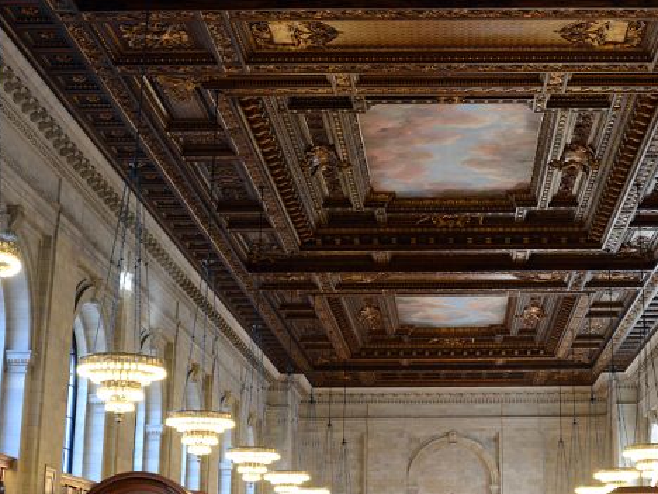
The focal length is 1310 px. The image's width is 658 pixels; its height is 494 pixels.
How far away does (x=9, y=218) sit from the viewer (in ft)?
59.4

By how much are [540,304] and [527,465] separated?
13.3 meters

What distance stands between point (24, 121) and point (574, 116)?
7795 mm

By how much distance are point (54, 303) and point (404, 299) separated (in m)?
13.8

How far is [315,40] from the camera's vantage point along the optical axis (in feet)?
54.3

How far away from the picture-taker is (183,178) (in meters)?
22.4

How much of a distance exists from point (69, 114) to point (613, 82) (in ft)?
25.4

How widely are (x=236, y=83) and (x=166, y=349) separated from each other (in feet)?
38.8

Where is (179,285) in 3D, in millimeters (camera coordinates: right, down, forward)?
(-3081, 762, 28167)

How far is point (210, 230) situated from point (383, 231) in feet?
10.7

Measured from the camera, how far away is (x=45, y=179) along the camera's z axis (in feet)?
63.9

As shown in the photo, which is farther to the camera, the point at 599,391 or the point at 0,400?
the point at 599,391

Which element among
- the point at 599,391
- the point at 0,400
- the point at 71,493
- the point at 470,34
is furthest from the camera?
the point at 599,391

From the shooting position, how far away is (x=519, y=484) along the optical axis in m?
44.5

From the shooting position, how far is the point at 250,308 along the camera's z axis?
1273 inches

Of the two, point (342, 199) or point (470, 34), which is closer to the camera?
point (470, 34)

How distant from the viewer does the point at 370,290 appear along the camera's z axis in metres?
28.5

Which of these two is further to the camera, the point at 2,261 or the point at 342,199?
the point at 342,199

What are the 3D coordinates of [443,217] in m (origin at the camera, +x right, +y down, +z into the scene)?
(2.16, -0.55, 24.67)

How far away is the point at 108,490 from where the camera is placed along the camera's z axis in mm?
23296

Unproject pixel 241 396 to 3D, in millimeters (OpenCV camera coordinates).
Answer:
(-2398, 4135, 37871)

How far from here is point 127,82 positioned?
707 inches

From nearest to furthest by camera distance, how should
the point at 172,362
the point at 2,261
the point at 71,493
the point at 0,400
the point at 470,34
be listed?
1. the point at 2,261
2. the point at 470,34
3. the point at 0,400
4. the point at 71,493
5. the point at 172,362
